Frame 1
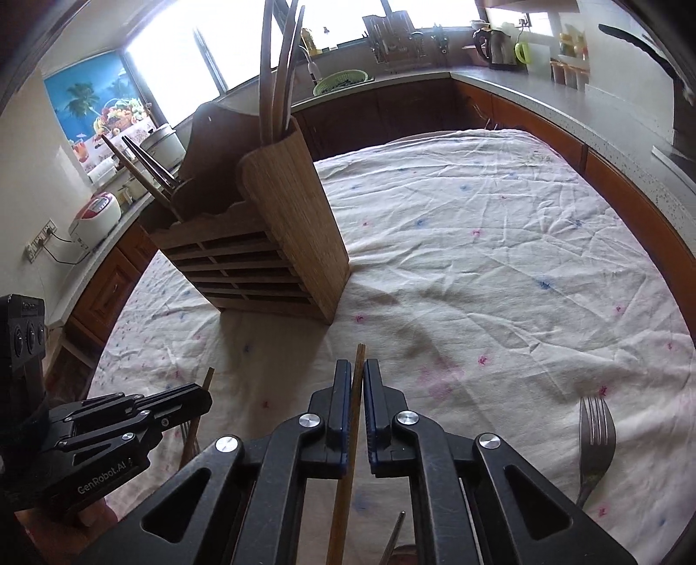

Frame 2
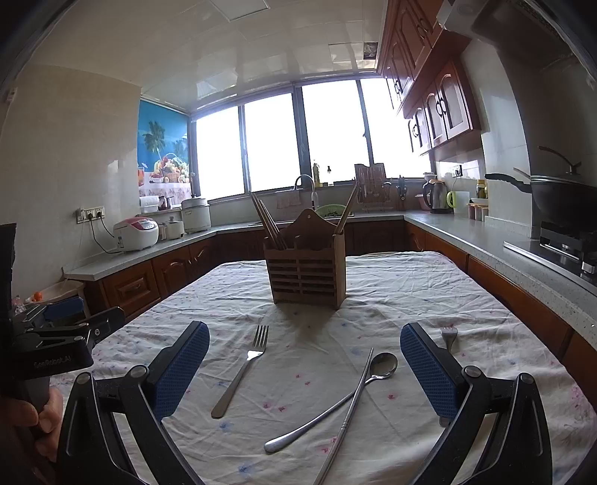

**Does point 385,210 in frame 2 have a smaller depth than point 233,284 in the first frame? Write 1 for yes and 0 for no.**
0

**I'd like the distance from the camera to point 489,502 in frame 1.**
approx. 4.7 centimeters

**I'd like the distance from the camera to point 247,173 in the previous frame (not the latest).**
approx. 11.8 centimeters

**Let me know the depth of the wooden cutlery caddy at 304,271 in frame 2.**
approx. 42.9 centimeters

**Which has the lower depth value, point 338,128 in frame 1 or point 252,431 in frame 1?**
point 252,431 in frame 1

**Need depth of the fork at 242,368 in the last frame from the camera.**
approx. 27.4 centimeters

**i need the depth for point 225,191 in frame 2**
approx. 245.3 centimeters

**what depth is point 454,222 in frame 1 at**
approx. 23.9 centimeters

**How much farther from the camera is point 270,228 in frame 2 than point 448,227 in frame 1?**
23.4 centimeters

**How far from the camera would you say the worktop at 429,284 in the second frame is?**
approx. 45.4 centimeters

